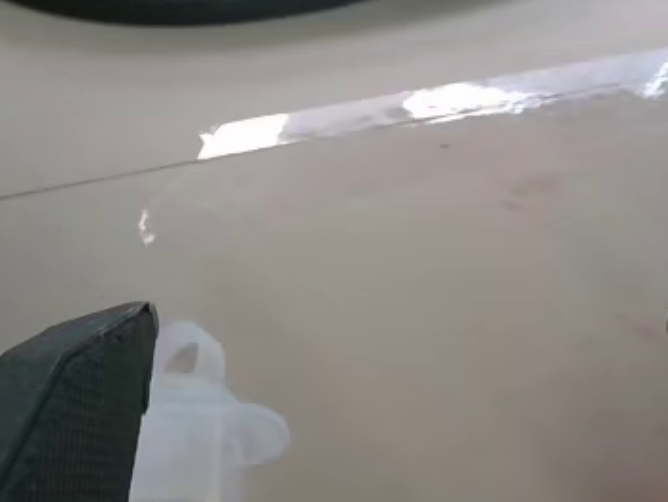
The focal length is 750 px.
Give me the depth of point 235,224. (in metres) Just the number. 0.252
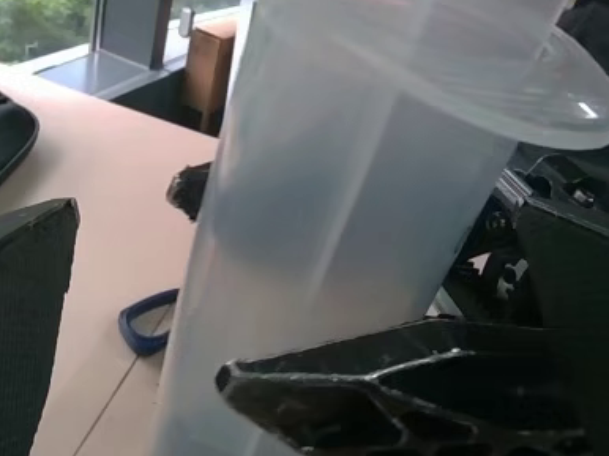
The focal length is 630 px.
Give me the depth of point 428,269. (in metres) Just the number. 0.099
